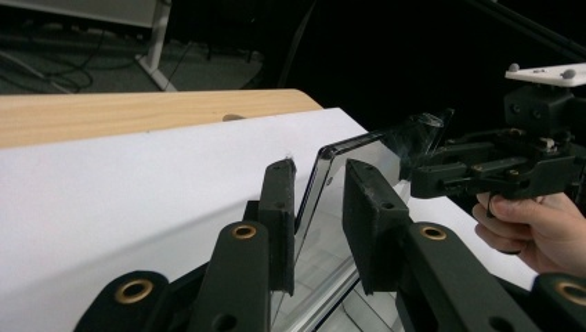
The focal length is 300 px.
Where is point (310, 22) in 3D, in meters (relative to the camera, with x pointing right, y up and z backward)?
(0.077, 0.648, -1.351)

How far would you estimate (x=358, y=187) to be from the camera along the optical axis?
0.282 feet

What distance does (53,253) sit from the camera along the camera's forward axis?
0.615ft

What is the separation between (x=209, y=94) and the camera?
468 mm

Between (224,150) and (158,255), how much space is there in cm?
15.2

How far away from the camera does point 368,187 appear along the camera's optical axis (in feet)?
0.27

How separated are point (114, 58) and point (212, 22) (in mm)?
751

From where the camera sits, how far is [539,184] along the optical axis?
0.718 ft

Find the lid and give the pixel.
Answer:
[360, 155]

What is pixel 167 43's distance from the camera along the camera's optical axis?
2031 mm

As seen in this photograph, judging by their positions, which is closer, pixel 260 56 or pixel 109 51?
pixel 109 51

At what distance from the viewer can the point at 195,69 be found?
1928 mm

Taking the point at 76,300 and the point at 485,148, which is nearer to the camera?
the point at 76,300

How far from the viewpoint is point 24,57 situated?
131.6cm

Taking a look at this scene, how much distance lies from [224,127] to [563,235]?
347 millimetres

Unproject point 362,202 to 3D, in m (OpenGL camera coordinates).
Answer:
(0.019, -0.010, -0.082)

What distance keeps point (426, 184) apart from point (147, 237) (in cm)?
21.2
